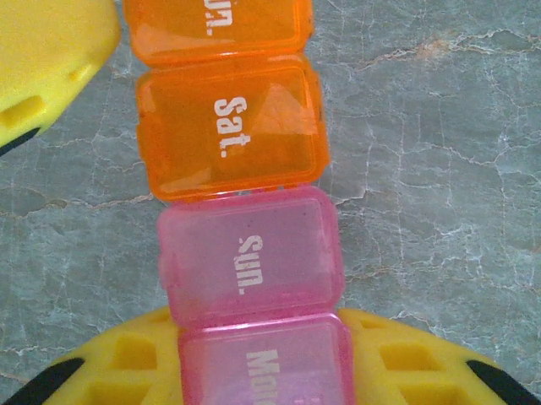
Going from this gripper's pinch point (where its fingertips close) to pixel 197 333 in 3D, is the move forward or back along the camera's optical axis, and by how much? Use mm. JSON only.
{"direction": "back", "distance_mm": 20}

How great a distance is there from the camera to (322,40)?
0.528ft

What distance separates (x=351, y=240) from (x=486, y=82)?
0.094 meters

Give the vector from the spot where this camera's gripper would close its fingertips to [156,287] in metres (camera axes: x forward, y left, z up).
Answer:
(0.078, 0.061, -0.010)

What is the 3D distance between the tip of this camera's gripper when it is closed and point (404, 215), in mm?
89

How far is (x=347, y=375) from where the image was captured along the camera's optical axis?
0.073m

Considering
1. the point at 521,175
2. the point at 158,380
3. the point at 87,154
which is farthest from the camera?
the point at 87,154

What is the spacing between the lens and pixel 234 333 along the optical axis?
0.233ft

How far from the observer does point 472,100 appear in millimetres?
149

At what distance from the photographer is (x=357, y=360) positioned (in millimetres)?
68

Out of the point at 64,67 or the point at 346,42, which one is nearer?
the point at 64,67

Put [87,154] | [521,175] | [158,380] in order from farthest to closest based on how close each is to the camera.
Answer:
[87,154] → [521,175] → [158,380]

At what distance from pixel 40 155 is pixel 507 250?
243 mm

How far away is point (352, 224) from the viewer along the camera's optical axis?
156mm

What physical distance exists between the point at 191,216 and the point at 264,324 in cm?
2.8

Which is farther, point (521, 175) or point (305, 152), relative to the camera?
point (521, 175)

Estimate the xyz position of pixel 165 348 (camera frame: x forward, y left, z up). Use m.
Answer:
(0.068, 0.022, -0.031)

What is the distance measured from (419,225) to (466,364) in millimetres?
97

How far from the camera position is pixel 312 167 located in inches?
2.79

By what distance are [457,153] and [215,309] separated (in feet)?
0.433

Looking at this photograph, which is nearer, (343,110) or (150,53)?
(150,53)

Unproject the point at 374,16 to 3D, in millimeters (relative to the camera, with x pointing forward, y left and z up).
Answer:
(157, -48, 88)

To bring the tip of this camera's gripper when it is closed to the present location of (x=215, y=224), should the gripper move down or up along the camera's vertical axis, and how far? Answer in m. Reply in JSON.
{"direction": "up", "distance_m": 0.030}

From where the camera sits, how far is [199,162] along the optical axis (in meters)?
0.071

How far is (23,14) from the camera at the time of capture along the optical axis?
67mm

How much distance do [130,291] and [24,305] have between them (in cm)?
6.7

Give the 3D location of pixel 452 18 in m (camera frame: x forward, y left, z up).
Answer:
(0.151, -0.083, 0.084)
